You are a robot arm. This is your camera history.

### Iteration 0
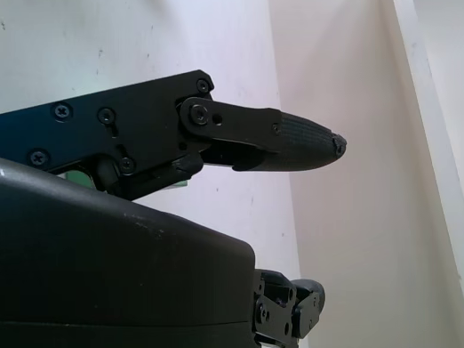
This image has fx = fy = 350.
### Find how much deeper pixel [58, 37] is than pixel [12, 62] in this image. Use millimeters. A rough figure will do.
29

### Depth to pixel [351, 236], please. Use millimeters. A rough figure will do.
578

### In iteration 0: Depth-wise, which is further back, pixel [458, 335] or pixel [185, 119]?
pixel [458, 335]

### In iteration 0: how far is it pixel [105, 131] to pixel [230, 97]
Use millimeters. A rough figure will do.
368


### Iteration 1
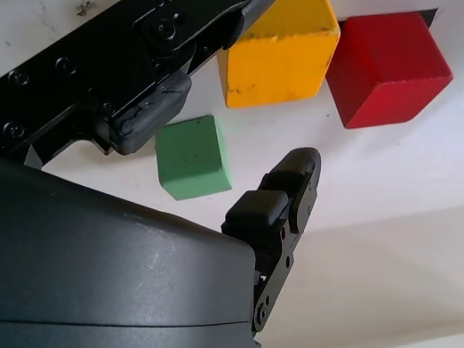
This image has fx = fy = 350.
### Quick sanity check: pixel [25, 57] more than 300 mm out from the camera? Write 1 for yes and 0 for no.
0


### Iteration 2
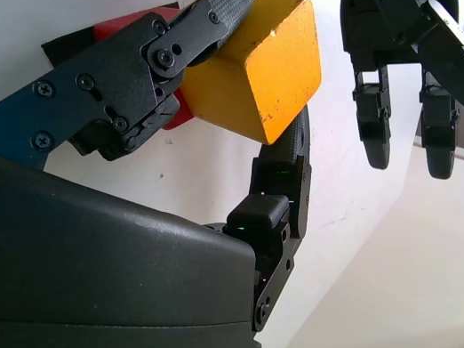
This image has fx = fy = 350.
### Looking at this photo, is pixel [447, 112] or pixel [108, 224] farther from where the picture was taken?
pixel [447, 112]


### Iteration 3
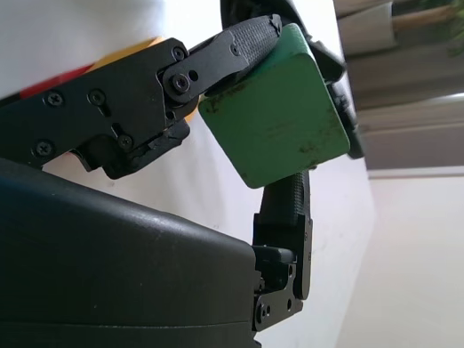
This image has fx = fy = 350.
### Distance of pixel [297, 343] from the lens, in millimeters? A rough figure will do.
513

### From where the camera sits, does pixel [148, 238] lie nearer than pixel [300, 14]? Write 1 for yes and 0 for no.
1

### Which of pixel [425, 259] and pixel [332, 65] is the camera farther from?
pixel [425, 259]

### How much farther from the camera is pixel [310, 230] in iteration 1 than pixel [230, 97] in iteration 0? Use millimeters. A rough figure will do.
255

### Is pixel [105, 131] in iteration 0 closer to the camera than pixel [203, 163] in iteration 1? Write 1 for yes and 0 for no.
1

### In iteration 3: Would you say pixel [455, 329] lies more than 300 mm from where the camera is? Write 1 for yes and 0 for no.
1

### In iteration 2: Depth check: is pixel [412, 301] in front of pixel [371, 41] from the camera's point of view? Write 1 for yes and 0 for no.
0

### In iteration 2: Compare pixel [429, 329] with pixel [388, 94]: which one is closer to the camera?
pixel [388, 94]

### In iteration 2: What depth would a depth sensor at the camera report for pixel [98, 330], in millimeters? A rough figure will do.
61

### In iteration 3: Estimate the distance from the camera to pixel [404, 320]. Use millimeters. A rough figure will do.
620

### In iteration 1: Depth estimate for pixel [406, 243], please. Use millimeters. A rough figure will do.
710

